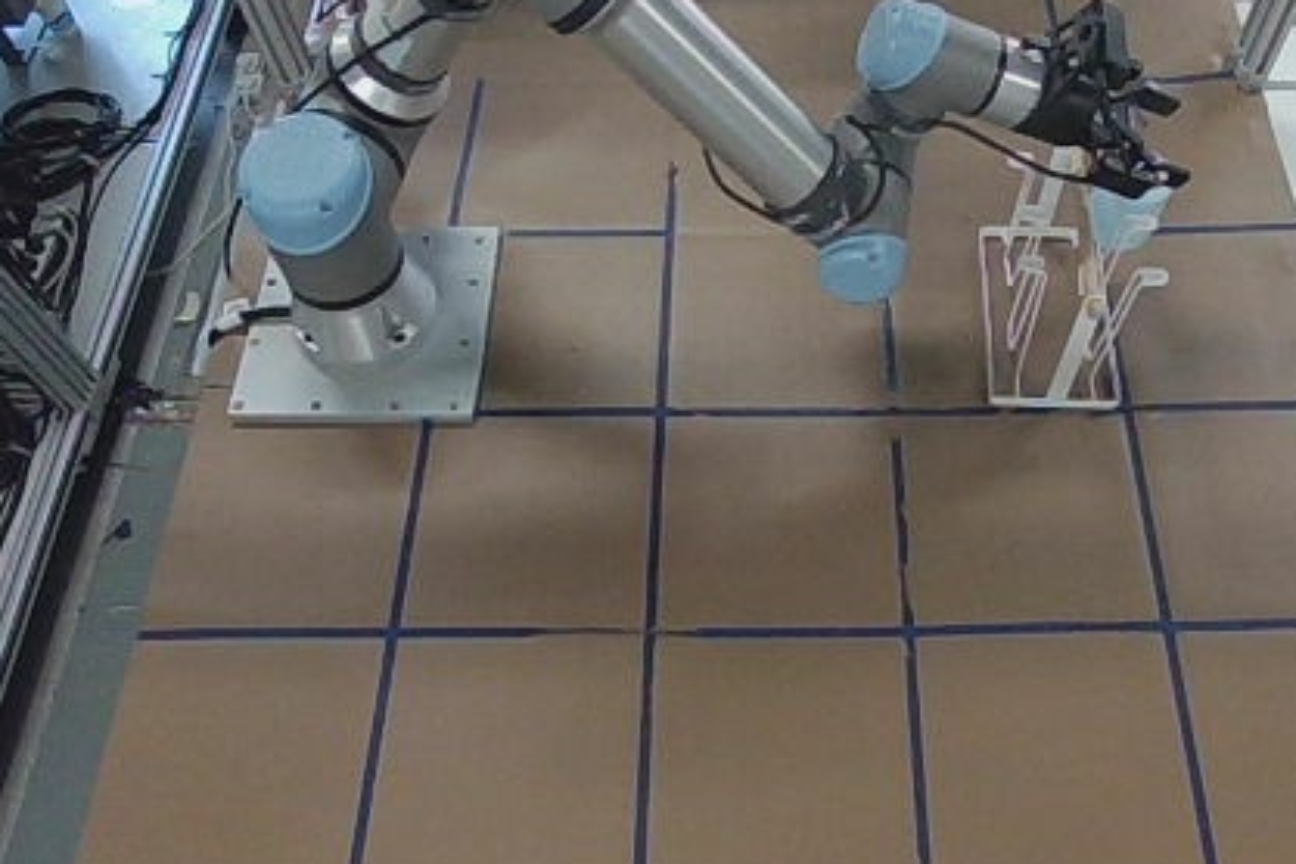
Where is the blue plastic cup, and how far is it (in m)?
(1117, 222), 1.136 m
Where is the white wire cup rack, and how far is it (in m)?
(1055, 303), 1.237 m
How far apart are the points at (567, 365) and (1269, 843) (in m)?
0.803
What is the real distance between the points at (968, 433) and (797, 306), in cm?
23.7
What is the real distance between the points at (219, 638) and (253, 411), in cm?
24.6
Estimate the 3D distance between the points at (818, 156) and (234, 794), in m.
0.735
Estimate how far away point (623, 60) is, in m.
0.841
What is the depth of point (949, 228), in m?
1.299
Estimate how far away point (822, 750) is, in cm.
100.6
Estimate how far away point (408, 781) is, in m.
0.996
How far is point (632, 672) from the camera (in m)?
1.042
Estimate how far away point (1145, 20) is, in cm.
146.8
